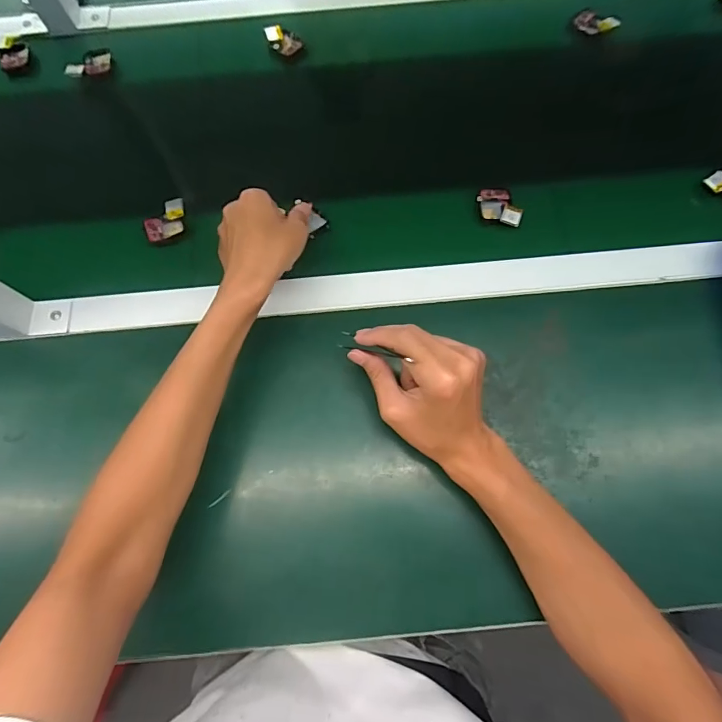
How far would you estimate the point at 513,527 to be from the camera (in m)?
0.350

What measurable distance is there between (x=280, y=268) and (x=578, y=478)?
32.6cm

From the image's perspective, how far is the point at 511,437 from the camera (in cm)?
41.2

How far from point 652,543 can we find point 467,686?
25.0 centimetres

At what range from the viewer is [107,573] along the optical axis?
0.948 ft

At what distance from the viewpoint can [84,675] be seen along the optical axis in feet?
0.836

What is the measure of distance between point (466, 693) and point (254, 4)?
2.799 feet

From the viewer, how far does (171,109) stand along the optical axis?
0.607 meters

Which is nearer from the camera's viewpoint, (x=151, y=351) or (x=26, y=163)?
(x=151, y=351)

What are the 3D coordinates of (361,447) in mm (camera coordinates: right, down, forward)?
(1, 83, 424)

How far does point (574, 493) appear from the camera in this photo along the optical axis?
0.396 m

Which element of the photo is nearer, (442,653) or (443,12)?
(442,653)

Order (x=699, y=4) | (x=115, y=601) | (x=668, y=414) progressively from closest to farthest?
(x=115, y=601)
(x=668, y=414)
(x=699, y=4)

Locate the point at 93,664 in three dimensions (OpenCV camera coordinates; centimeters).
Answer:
(-15.8, 17.9, 26.3)

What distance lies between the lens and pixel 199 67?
579 millimetres

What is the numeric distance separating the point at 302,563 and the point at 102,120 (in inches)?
24.24

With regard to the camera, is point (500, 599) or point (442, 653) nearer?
point (500, 599)

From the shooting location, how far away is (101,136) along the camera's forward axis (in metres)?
0.601

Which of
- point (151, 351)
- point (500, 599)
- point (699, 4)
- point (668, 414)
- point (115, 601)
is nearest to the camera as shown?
point (115, 601)

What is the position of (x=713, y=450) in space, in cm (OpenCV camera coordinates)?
(33.4, 8.5, 41.8)

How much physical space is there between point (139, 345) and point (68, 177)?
1.031 feet

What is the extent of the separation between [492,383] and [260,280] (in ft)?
0.773

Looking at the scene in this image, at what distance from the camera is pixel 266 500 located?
40.6cm
